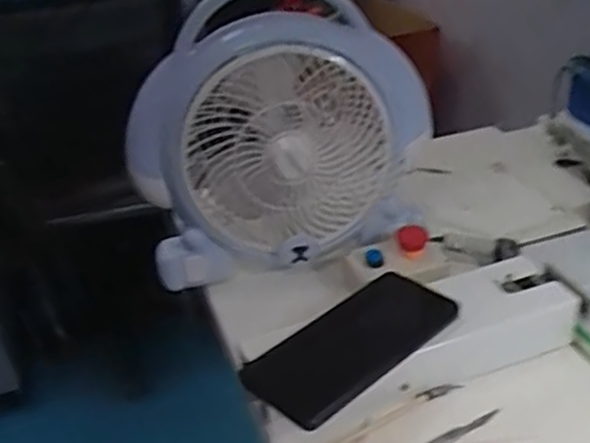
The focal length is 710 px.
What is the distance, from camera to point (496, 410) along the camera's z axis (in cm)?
50.6

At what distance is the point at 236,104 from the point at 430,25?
3.802 feet

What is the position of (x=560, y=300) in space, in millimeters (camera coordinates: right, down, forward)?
(209, 62, 552)

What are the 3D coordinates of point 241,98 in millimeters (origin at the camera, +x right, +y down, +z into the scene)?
(-44, -102, 595)

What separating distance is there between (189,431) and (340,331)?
3.984 feet

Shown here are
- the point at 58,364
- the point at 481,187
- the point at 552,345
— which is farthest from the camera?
the point at 58,364

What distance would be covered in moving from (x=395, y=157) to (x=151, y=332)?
1075 mm

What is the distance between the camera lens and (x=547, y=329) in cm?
54.6

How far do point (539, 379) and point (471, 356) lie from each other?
55 mm

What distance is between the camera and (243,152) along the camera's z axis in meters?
0.628

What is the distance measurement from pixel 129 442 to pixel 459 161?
3.665 ft

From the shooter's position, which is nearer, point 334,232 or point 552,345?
point 552,345

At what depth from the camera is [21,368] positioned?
1575 mm

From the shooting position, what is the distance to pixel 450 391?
52.9 centimetres

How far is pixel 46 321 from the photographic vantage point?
62.84 inches

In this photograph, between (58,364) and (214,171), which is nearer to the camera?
(214,171)

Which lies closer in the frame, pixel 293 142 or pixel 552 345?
pixel 552 345

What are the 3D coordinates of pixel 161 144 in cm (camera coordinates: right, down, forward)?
(-12.0, -6.8, 64.1)

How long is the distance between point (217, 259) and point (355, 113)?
182mm

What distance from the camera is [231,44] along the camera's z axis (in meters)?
0.609

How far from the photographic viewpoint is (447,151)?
34.97 inches

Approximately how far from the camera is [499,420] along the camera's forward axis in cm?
50.0

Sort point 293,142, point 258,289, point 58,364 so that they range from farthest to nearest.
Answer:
point 58,364, point 258,289, point 293,142
